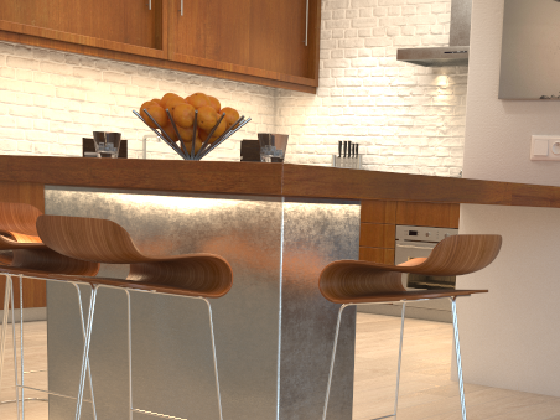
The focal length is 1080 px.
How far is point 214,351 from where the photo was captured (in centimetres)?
301

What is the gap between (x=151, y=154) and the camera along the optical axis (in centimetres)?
838

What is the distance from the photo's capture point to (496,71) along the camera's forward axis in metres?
5.02

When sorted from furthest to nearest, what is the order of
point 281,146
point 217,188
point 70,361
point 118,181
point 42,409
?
1. point 42,409
2. point 70,361
3. point 281,146
4. point 118,181
5. point 217,188

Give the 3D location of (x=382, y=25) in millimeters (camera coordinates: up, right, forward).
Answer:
(1399, 805, 8759)

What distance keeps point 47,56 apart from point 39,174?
4.71 m

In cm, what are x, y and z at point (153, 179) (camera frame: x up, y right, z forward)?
(7, -32, 285)

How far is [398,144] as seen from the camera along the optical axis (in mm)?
8639

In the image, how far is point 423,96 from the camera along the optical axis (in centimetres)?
850

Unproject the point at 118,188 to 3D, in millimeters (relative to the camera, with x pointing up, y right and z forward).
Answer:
(56, -500, 3525)

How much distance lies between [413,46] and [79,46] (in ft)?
8.54

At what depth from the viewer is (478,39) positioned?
5.09 metres

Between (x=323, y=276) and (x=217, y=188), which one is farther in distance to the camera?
(x=323, y=276)

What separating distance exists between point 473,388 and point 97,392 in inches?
79.3

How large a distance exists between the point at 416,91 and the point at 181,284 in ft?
18.8

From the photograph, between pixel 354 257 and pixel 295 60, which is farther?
pixel 295 60

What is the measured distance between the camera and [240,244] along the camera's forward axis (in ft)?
10.5

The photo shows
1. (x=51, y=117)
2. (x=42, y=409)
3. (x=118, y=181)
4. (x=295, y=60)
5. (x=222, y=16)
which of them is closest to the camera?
(x=118, y=181)

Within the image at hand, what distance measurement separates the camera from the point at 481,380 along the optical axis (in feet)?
16.5

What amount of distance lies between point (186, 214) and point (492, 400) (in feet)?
6.34

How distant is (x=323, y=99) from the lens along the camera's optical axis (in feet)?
29.9

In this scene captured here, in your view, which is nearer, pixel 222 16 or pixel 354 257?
pixel 354 257

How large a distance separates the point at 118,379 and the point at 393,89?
5.53 meters
